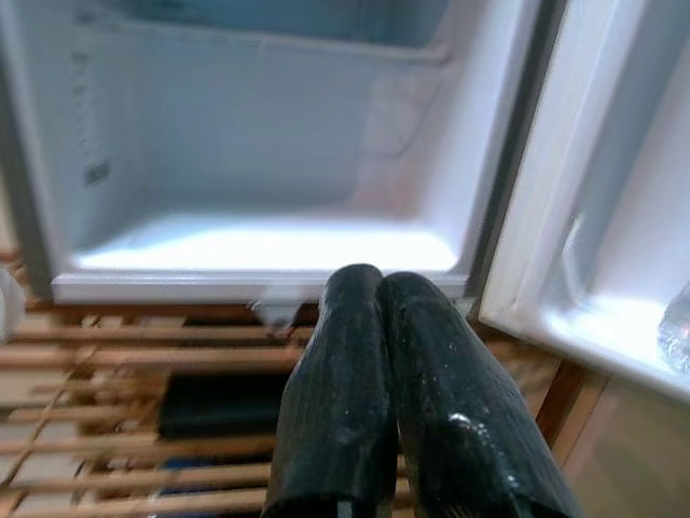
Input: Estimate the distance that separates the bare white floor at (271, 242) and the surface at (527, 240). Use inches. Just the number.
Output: 9.6
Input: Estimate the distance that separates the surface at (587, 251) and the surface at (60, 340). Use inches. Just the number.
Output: 15.6
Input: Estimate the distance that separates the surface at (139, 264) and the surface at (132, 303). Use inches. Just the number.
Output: 1.4
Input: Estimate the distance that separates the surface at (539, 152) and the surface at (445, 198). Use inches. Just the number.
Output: 5.3
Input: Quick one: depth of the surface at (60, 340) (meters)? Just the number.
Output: 0.344
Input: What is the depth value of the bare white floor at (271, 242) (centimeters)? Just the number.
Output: 44.3
